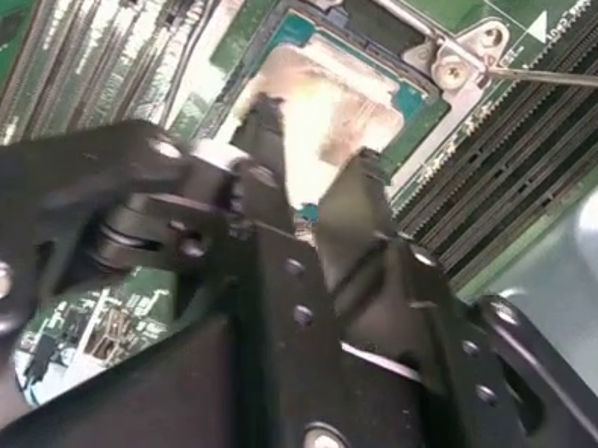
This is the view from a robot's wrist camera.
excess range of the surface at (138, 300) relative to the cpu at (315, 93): 6cm
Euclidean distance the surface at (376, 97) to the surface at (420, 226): 5cm
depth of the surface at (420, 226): 20cm
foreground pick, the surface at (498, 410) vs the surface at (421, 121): the surface at (498, 410)
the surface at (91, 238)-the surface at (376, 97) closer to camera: the surface at (91, 238)
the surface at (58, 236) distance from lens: 8cm
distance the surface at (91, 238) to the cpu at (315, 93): 8cm
